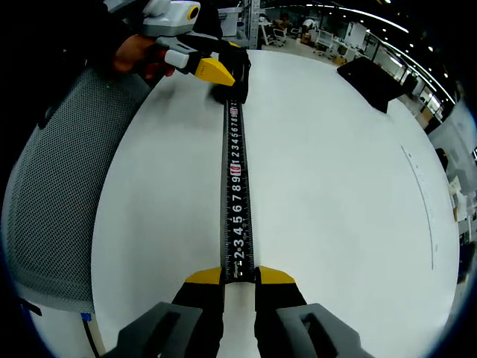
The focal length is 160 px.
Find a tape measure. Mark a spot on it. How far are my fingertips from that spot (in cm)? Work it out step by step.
Where the fingertips would meet: at (245, 261), depth ≈ 12.5 cm
Tape measure: at (237, 242), depth ≈ 11.4 cm
Ahead = object depth - fingertip depth = 11.4 - 12.5 = -1.1 cm
Right of the fingertips ≈ -0.7 cm
Down from the fingertips ≈ -2.1 cm
Distance = √(ahead² + right² + down²) = √((-1.1)² + (-0.7)² + (-2.1)²) = 2.5 cm
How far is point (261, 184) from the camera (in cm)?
15.9
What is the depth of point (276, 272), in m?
0.091
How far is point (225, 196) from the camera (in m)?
0.142
